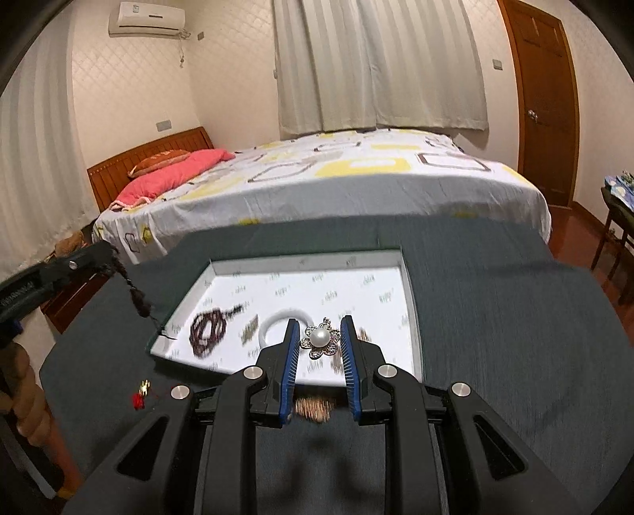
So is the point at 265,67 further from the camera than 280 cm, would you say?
No
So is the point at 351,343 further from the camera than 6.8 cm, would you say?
Yes
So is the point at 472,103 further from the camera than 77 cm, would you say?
Yes
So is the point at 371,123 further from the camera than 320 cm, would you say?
No
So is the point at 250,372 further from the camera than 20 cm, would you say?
No
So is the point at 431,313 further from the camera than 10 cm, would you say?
Yes
